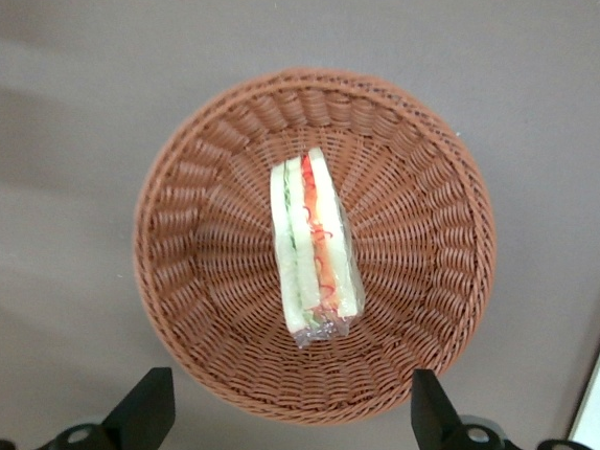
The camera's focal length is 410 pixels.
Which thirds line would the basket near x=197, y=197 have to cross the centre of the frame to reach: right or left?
right
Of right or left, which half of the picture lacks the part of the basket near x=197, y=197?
right
